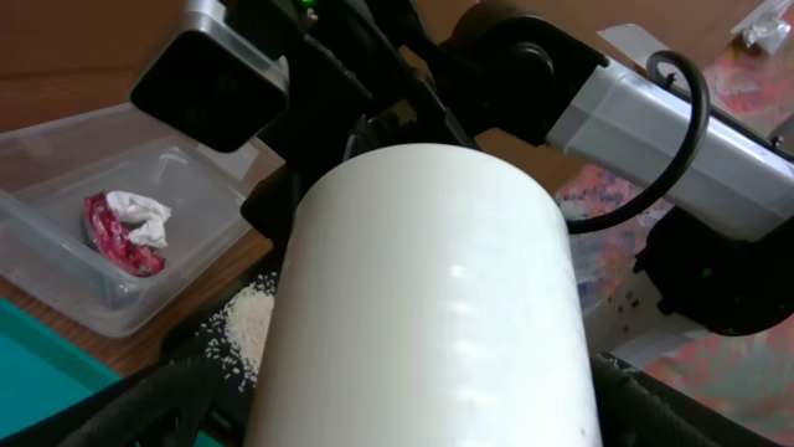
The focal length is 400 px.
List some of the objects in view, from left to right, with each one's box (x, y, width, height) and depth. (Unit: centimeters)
clear plastic container: [0, 106, 248, 232], 42.2 cm
teal tray: [0, 297, 120, 143], 33.5 cm
red and white wrapper: [84, 192, 81, 85], 42.9 cm
crumpled white plastic: [105, 191, 66, 57], 45.5 cm
white rice pile: [202, 274, 73, 118], 48.2 cm

